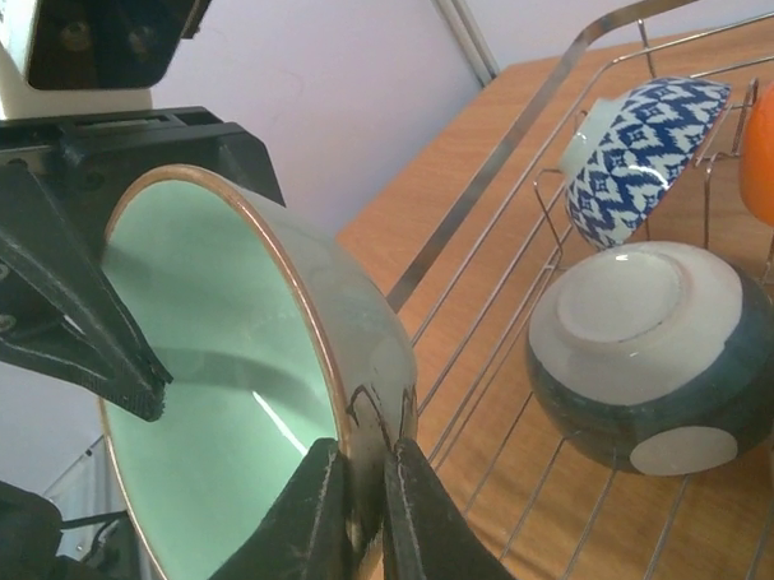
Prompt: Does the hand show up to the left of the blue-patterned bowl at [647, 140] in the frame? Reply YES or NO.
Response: YES

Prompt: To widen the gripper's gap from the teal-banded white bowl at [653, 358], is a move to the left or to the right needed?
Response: left

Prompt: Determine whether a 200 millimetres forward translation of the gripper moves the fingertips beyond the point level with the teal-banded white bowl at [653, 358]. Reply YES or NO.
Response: YES

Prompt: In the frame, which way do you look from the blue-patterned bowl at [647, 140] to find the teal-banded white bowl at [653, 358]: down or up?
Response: down

